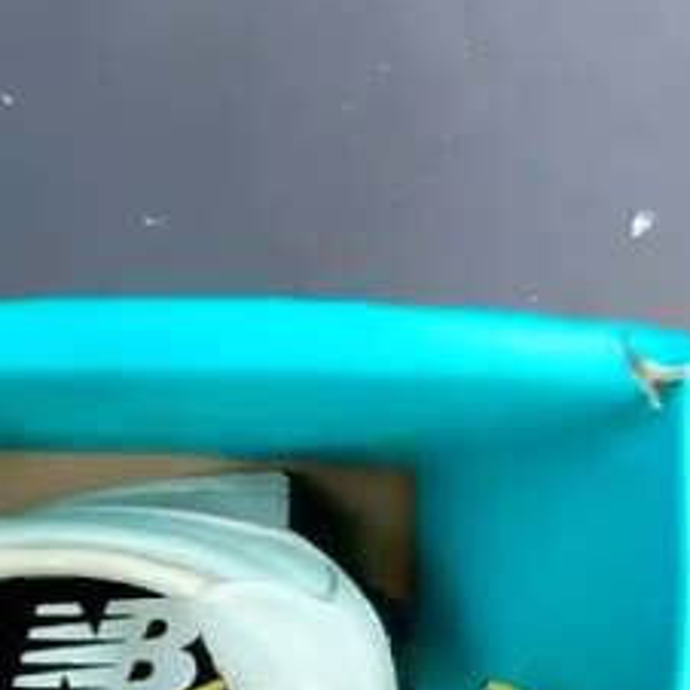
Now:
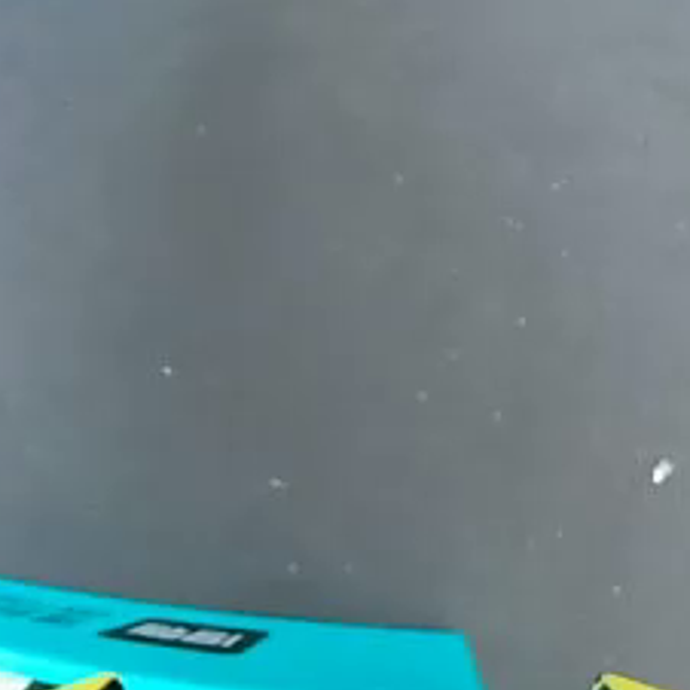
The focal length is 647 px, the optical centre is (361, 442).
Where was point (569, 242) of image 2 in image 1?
out of view
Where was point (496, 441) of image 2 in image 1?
[446, 171]
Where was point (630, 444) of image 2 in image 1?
[602, 191]
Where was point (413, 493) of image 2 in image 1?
[344, 228]
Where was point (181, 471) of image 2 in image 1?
[18, 219]
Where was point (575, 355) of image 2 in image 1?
[530, 91]
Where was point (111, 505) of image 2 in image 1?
out of view
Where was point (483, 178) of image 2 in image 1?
out of view
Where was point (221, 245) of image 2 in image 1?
out of view
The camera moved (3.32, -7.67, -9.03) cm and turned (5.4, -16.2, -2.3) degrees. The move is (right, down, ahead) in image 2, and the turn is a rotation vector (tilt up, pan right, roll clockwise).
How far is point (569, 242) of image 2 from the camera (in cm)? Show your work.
In image 1: out of view, so can't triangulate
Depth ≈ 31.4 cm
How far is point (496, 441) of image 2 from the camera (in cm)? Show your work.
In image 1: (446, 171)
Lens distortion: too large to triangulate
Depth ≈ 30.4 cm
